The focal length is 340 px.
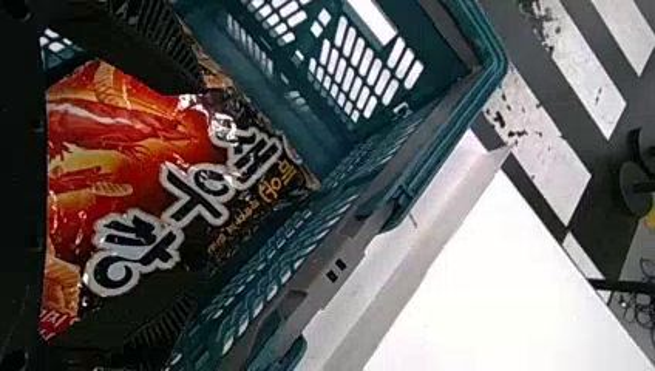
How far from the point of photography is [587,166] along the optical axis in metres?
1.804

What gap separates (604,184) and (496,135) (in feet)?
2.779

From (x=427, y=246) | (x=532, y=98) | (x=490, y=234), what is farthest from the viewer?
(x=532, y=98)

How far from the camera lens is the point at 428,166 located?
0.147 meters

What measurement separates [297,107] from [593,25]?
2.660m

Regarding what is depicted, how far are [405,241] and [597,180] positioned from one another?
6.729 feet

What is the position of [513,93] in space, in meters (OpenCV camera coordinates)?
(0.919, -0.448, 1.645)

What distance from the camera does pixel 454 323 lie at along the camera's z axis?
32.9cm

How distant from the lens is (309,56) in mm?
269

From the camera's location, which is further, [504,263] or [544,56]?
[544,56]

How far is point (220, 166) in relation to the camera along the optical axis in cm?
21.2

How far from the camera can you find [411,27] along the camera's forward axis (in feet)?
0.637

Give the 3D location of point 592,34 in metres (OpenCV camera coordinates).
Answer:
(1.658, -0.936, 2.079)

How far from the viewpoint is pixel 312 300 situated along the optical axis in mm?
126

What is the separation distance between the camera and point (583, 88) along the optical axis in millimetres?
1922

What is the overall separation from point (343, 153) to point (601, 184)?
213.1 centimetres

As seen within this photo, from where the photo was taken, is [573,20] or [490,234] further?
[573,20]
